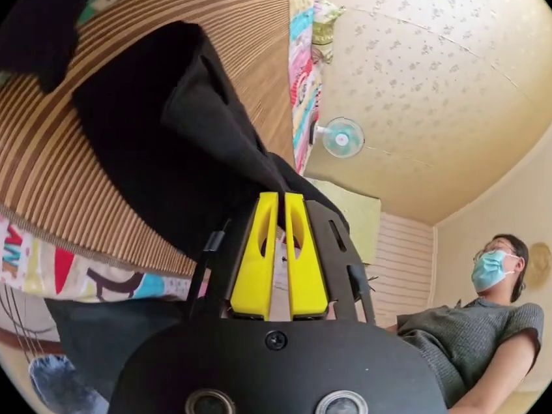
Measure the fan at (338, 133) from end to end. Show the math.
True span ≈ 35.0 cm
Edges: (333, 119), (348, 157)
Apparent span = √((348 - 333)² + (157 - 119)²) = 41 px
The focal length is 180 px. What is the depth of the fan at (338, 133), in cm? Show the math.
Distance = focal length · true span / apparent span = 180 · 35.0 / 41 = 153.7 cm
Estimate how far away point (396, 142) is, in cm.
160.1
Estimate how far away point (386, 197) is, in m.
2.42
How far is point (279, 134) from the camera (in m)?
0.76
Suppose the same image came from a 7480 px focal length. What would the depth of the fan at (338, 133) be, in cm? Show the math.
Distance = focal length · true span / apparent span = 7480 · 35.0 / 41 = 6385.4 cm
